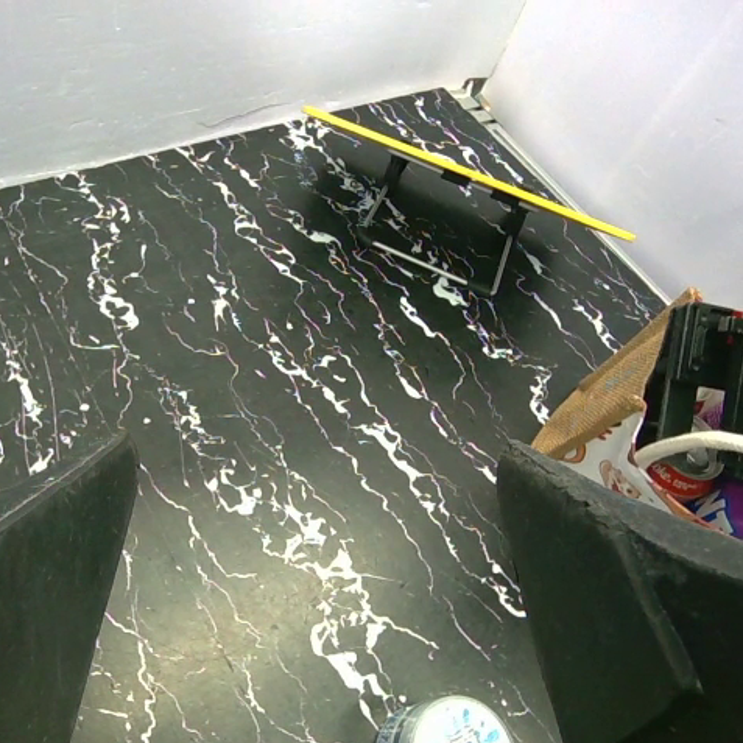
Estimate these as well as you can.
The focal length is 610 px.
teleop check: sideways distance from claw to the can @ (454,720) (centimetres)?
Answer:
right by 7.7
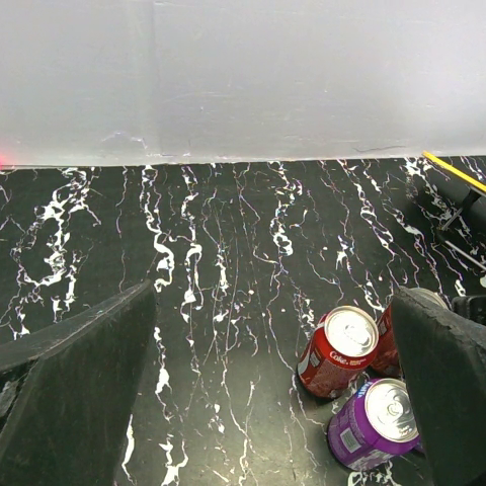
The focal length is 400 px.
teleop check: sideways distance from claw to the purple Fanta can (centimetres)?
Answer:
right by 8.4
